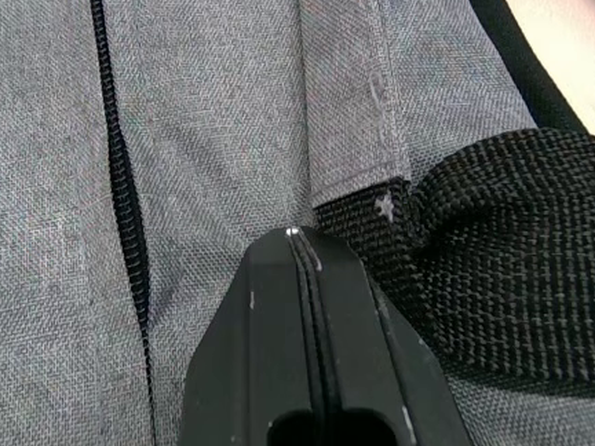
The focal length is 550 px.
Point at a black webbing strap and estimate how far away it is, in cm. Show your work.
Pixel: (524, 258)
Endpoints: (491, 372), (516, 133)
Apparent size = √((516 - 491)² + (372 - 133)²) = 240 px
Physical size ≈ 3.8 cm
Distance from the camera = focal length × physical size / apparent size = 550 × 3.8 / 240 = 8.7 cm
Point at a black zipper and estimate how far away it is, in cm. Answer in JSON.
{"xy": [126, 205], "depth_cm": 10.0}
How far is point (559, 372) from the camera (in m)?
0.073
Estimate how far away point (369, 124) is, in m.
0.093
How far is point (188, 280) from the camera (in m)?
0.096
